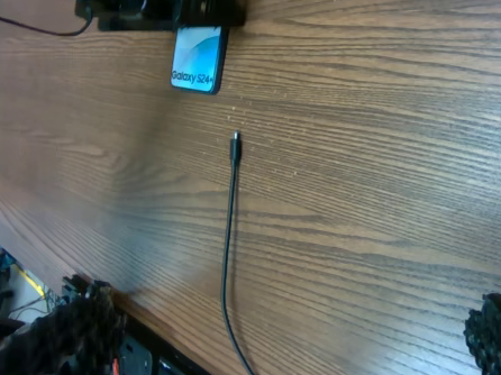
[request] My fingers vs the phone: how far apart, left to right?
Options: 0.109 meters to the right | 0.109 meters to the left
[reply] 0.109 meters to the left
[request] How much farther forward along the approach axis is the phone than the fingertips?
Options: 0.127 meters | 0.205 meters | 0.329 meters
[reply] 0.329 meters
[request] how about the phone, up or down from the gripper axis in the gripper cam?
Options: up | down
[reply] up
